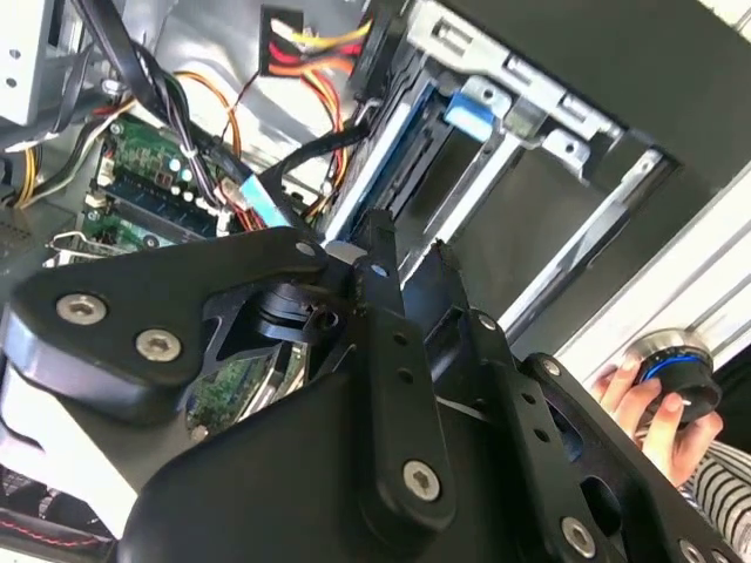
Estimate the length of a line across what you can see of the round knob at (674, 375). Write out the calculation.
Real size ≈ 7.6 cm
Opposite edges: (661, 330), (687, 421)
Size in the image = sqrt((687 - 661)^2 + (421 - 330)^2) = 95 px
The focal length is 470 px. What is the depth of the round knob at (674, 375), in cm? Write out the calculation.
Distance from the camera = focal length * real size / size in the image = 470 * 7.6 / 95 = 37.6 cm
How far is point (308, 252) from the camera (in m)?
0.114
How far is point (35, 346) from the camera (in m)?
0.061
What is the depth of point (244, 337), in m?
0.102
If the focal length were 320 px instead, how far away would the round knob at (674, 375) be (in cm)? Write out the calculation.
Distance from the camera = focal length * real size / size in the image = 320 * 7.6 / 95 = 25.6 cm
